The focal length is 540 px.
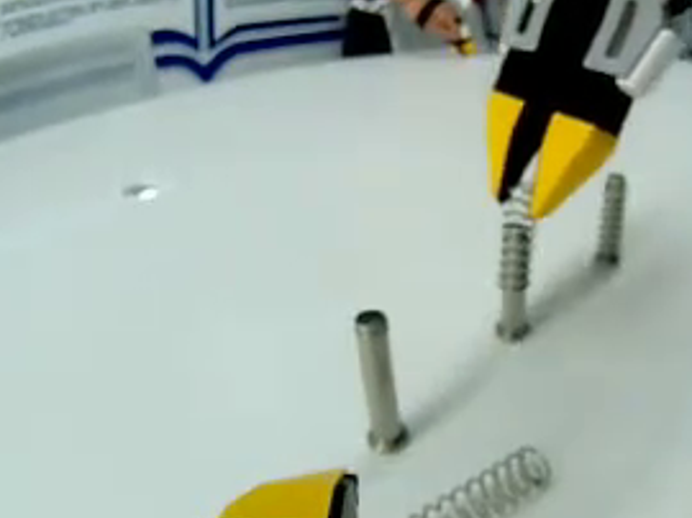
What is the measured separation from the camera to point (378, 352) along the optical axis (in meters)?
0.183

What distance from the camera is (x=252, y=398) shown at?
24.2cm

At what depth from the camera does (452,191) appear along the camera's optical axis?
0.446 metres

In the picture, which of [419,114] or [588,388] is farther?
[419,114]

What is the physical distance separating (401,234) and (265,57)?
2.276 metres

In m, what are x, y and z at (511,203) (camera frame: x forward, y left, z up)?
(0.231, -0.073, 0.024)

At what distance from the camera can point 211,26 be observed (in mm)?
2202

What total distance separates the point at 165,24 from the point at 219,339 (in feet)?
7.090

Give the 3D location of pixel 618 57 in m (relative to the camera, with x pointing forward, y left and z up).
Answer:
(0.180, -0.102, 0.079)

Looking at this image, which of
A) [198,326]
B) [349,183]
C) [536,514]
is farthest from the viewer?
[349,183]

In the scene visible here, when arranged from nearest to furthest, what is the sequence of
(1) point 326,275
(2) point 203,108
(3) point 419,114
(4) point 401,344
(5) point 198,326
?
1. (4) point 401,344
2. (5) point 198,326
3. (1) point 326,275
4. (3) point 419,114
5. (2) point 203,108

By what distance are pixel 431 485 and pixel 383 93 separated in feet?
2.526

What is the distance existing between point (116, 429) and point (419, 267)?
0.201m

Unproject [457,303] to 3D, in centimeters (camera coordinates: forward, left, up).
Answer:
(29.4, -6.1, -2.5)

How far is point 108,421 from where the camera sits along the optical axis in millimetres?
234

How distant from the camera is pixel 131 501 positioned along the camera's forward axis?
7.56 inches

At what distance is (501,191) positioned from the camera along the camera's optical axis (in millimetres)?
232

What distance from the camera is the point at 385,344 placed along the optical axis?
7.22 inches

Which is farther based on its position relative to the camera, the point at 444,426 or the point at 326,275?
the point at 326,275

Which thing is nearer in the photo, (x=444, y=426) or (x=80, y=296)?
(x=444, y=426)

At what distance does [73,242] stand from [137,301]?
0.141 metres

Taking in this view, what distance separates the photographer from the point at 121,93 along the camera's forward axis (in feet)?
3.310
